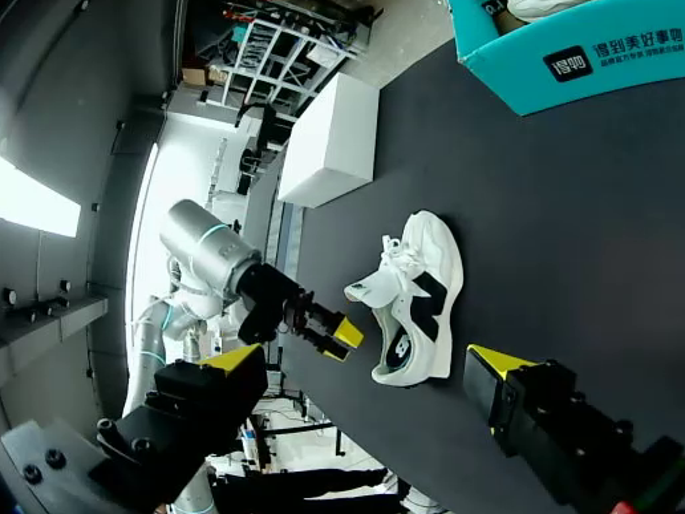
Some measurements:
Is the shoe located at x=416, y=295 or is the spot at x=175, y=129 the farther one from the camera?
the spot at x=175, y=129
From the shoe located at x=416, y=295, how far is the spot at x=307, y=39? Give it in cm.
349 cm
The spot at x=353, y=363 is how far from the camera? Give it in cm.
66 cm
